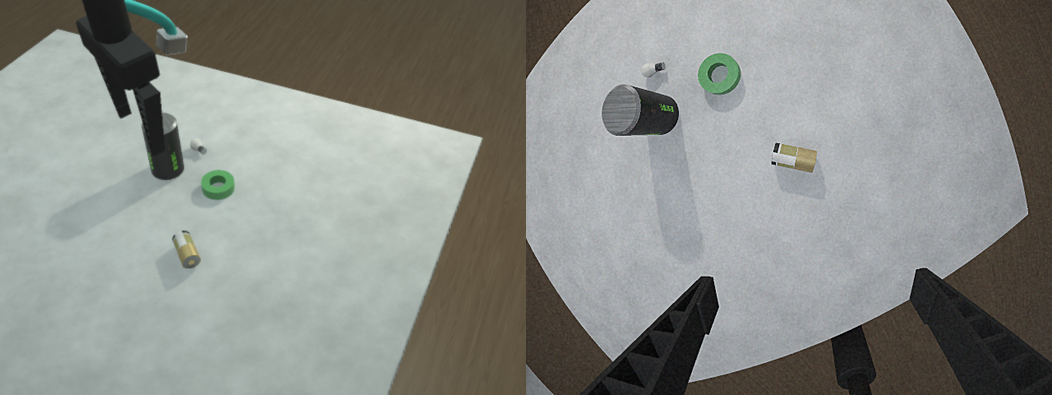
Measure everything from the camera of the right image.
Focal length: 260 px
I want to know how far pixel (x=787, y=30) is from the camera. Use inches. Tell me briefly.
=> Pixel (x=787, y=30) is at a depth of 13.8 in.
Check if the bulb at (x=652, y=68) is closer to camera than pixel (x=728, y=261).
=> Yes
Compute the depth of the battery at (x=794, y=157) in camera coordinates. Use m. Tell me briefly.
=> The battery at (x=794, y=157) is at a depth of 0.363 m.
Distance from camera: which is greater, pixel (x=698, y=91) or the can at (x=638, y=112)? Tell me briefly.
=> Ranking pixel (x=698, y=91) and the can at (x=638, y=112) by depth, the farther comes out as pixel (x=698, y=91).
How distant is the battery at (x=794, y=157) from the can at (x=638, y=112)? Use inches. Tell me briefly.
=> Going straight from the can at (x=638, y=112) to the battery at (x=794, y=157) covers 8.5 in.
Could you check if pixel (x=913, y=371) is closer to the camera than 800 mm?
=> No
